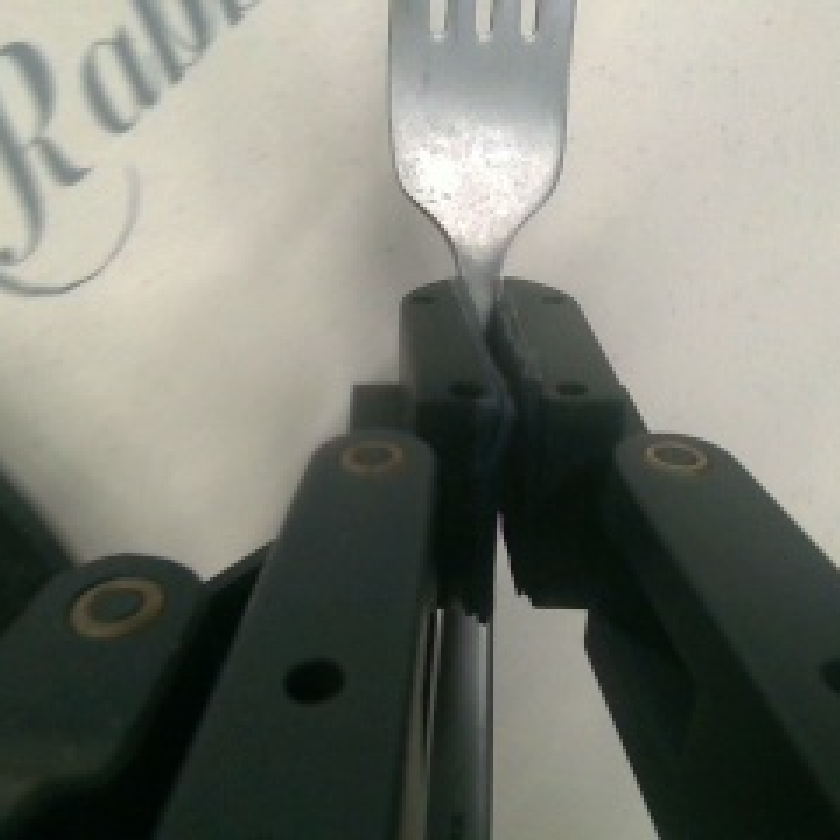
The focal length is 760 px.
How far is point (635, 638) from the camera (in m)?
0.081
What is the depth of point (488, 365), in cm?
9.7
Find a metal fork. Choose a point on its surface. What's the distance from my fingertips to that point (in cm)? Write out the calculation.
Where the fingertips would meet: pixel (464, 387), depth ≈ 10.8 cm
Metal fork: pixel (477, 82), depth ≈ 10.5 cm
Forward = object depth - fingertip depth = 10.5 - 10.8 = -0.3 cm
Right of the fingertips ≈ 0.2 cm
Down from the fingertips ≈ -4.2 cm
Total distance = sqrt(forward^2 + right^2 + down^2) = sqrt((-0.3)^2 + 0.2^2 + (-4.2)^2) = 4.2 cm
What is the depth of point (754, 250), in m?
0.149
